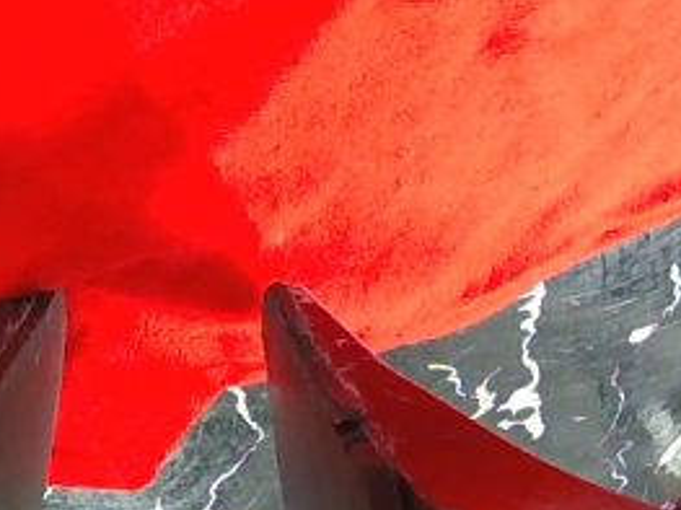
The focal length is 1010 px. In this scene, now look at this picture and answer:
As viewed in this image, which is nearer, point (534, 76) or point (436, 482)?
point (436, 482)

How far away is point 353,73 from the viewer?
0.140 meters

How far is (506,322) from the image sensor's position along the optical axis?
0.701 ft

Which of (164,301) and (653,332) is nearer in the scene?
(164,301)

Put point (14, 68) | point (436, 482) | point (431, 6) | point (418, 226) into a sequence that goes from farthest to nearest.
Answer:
1. point (418, 226)
2. point (431, 6)
3. point (14, 68)
4. point (436, 482)

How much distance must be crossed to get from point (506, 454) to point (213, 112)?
6.3 cm

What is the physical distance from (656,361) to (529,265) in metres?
0.082

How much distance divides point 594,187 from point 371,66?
0.062 m

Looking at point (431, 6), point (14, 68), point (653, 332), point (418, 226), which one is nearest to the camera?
point (14, 68)

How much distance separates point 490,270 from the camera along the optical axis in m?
0.187

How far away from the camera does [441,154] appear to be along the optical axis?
0.524 ft

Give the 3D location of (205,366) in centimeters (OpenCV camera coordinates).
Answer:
(-2.2, 1.8, 16.5)

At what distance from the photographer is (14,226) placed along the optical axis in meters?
0.129

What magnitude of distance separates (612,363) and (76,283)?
0.487ft

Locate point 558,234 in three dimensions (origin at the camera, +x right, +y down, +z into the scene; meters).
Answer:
(0.038, -0.004, 0.191)

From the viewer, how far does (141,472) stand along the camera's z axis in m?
0.173

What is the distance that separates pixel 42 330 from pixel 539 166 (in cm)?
8.9

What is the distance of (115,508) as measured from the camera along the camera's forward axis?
0.197 m

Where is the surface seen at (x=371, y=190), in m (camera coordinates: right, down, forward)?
(0.004, -0.010, 0.157)

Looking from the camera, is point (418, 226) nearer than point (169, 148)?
No

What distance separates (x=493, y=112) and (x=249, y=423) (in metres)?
0.078

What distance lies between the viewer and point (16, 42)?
0.112m

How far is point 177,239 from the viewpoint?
0.144 metres
